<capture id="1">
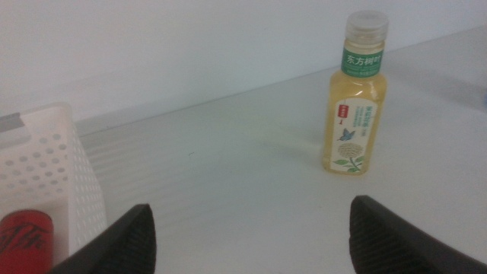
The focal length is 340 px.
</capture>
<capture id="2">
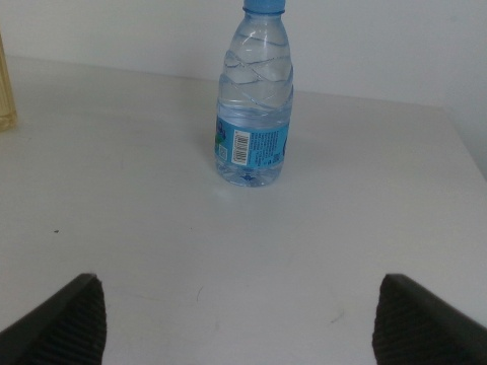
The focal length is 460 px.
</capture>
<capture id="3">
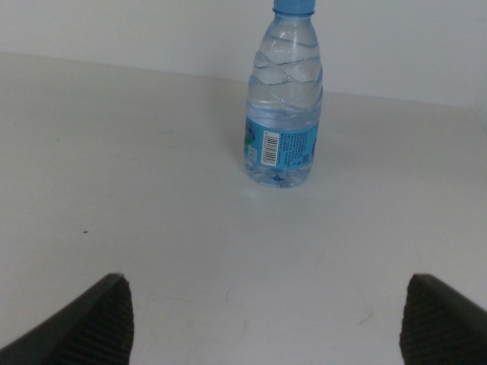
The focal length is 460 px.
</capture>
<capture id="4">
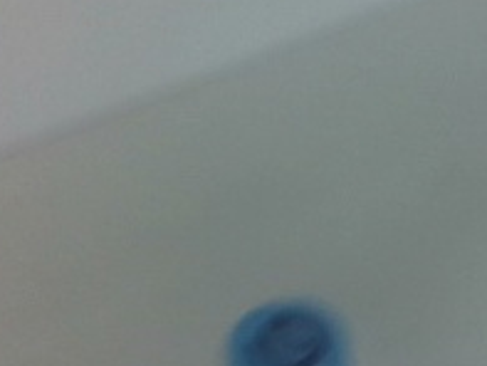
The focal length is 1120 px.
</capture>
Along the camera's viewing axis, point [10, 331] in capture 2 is 83 millimeters out.
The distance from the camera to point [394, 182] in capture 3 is 446 millimeters.
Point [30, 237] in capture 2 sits 343 millimeters from the camera.
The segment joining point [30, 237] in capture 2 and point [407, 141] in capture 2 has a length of 412 millimeters.
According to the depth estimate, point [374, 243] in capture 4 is 533 millimeters from the camera.
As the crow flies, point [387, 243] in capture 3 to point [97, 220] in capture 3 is 235 millimeters.
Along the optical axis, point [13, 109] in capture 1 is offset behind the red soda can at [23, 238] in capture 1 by 159 millimeters.
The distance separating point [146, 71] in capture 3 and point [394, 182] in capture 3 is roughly 377 millimeters.
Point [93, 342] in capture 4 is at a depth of 503 millimeters.
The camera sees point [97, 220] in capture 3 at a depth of 372 millimeters.
